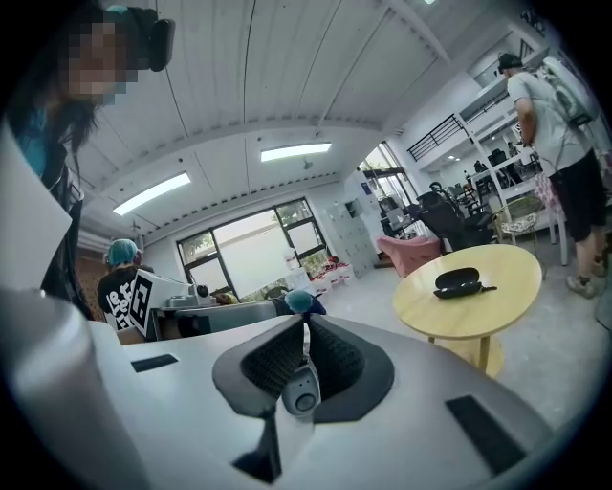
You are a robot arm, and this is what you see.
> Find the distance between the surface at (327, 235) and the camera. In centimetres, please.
377 centimetres from the camera.
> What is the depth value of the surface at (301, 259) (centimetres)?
That's 367 centimetres.
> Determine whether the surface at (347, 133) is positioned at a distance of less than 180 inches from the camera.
yes
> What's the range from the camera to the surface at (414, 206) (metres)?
It's about 3.47 metres away.
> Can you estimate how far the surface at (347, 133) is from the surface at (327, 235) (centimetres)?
Around 241 centimetres.
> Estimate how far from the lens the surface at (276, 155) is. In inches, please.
74 inches from the camera.
